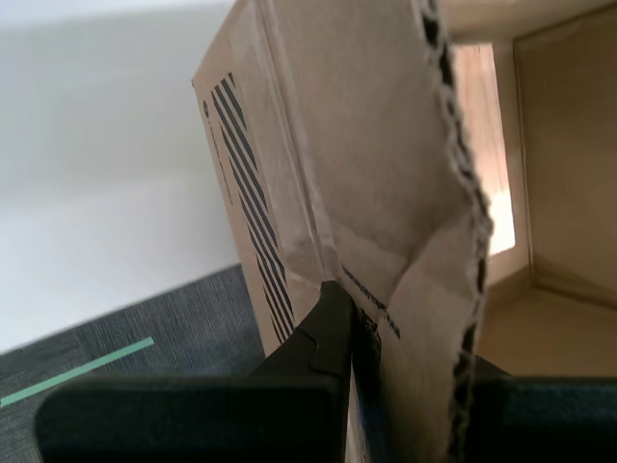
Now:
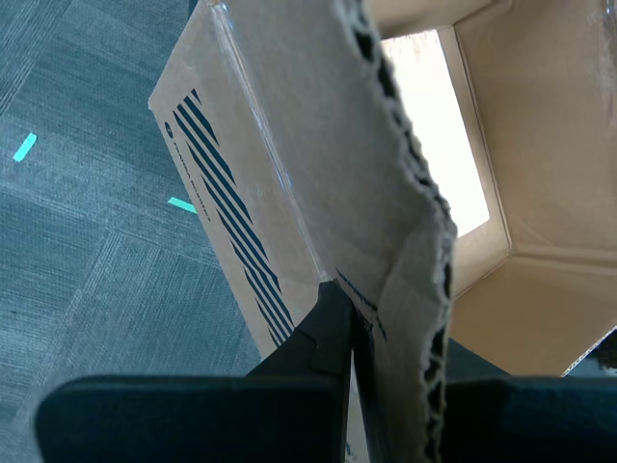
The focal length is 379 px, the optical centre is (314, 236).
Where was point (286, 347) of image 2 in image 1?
on the gripper
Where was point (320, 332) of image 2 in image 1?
on the gripper
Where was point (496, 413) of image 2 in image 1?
on the gripper
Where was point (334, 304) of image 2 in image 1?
on the gripper
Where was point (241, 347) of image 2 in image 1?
hidden
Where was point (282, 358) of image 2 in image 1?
on the gripper
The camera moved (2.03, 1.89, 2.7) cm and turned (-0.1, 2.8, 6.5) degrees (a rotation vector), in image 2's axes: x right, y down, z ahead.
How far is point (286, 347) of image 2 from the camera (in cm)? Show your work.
Same point in image 1: it moves with the camera, so can't triangulate
Depth by eye: about 6.6 cm
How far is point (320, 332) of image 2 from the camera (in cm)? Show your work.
Same point in image 1: it moves with the camera, so can't triangulate
Depth by eye: about 7.1 cm
